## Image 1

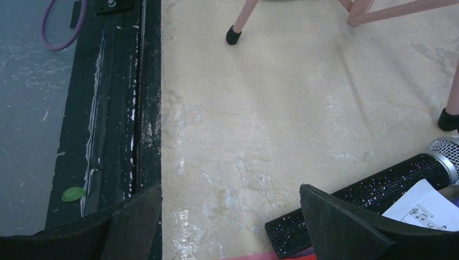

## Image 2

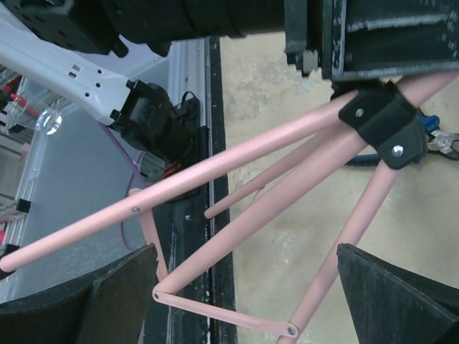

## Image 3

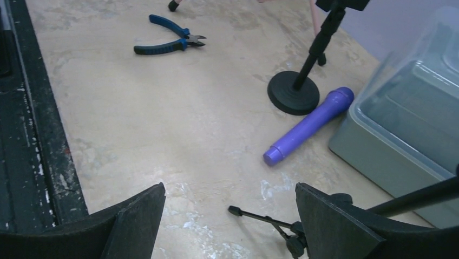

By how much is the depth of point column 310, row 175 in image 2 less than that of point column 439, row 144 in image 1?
0.039 m
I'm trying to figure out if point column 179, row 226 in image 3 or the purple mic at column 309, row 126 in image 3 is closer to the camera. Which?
Point column 179, row 226 in image 3
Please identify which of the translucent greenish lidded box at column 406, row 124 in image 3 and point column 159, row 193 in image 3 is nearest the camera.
Point column 159, row 193 in image 3
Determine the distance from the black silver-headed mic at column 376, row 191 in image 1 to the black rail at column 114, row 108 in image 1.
0.351 m
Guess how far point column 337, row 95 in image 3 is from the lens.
0.450 m
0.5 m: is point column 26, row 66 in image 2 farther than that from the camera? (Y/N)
N
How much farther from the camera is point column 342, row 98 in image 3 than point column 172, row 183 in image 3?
0.084 m
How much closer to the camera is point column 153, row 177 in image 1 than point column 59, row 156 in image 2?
0.472 m
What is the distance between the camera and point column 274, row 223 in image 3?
0.308 m
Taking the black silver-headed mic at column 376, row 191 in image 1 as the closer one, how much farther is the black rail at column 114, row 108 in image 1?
0.122 m
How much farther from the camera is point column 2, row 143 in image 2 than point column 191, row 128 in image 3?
2.128 m
